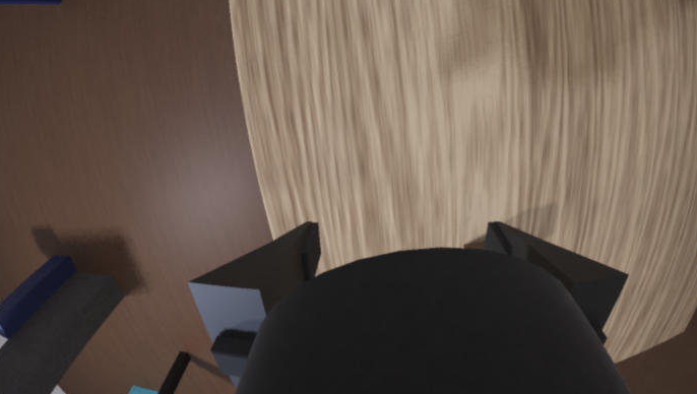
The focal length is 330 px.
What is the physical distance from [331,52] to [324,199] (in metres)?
0.114

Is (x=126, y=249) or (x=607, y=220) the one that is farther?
(x=126, y=249)

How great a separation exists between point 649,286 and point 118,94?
1.756m

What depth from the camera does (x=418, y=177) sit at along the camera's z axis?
250 mm

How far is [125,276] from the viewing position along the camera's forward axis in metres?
1.559

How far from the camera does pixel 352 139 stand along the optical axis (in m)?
0.242

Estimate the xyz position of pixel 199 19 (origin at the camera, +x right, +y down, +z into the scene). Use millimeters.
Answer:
(-578, -661, 1028)

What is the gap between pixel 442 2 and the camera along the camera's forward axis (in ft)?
0.644

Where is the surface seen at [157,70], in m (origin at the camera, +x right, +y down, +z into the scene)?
(-0.785, -0.503, 1.111)

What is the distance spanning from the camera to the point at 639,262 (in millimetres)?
270

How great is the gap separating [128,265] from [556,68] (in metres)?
1.978

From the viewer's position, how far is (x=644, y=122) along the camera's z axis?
210 millimetres

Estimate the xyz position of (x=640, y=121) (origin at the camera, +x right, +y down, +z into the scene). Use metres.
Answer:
(0.269, -0.070, 0.211)

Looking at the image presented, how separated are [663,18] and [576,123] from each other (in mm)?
156

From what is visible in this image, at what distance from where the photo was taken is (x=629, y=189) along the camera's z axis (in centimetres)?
23.8

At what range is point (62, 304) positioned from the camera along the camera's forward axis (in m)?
1.300

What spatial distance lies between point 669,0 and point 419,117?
288mm

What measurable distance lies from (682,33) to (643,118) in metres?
0.110

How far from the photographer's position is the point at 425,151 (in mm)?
241
